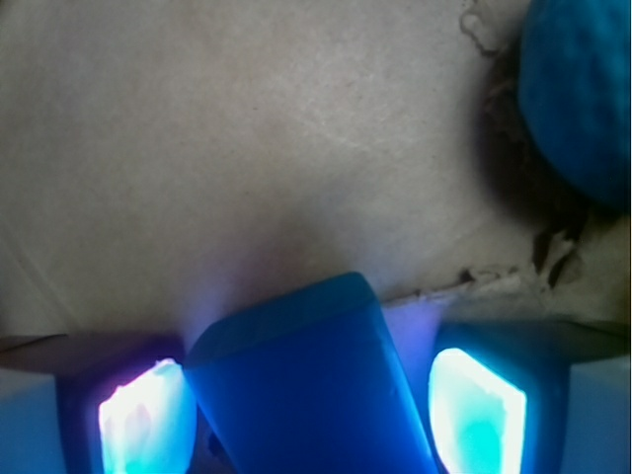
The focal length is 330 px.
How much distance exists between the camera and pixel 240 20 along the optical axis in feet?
0.170

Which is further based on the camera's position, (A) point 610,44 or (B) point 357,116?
(B) point 357,116

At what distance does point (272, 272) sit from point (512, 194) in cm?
4.3

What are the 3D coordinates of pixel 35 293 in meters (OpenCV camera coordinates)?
(-0.054, 0.011, 0.062)

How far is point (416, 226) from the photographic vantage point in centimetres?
5.6

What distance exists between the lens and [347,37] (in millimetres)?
51

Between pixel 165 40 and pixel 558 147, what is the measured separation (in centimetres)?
6.2

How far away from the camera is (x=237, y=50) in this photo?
5.3 centimetres

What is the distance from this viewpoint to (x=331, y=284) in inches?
2.18

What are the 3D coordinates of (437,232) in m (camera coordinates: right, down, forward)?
(0.024, -0.002, 0.055)

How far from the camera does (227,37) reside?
0.172ft

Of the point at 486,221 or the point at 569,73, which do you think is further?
the point at 486,221

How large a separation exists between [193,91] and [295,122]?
0.060ft

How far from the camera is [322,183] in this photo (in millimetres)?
55

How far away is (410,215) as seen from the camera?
5.5 cm

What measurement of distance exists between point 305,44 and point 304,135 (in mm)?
15

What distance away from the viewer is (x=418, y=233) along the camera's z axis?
56mm

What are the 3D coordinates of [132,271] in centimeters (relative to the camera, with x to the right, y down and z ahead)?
(-3.1, 0.5, 6.0)

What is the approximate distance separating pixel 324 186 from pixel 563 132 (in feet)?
0.112

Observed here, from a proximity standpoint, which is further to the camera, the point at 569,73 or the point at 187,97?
the point at 187,97
